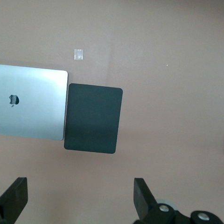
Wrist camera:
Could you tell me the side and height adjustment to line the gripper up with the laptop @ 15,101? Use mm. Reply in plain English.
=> 217 millimeters to the left and 68 millimeters up, then it's aligned.
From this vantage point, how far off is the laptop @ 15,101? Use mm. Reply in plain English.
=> It's about 536 millimeters away.
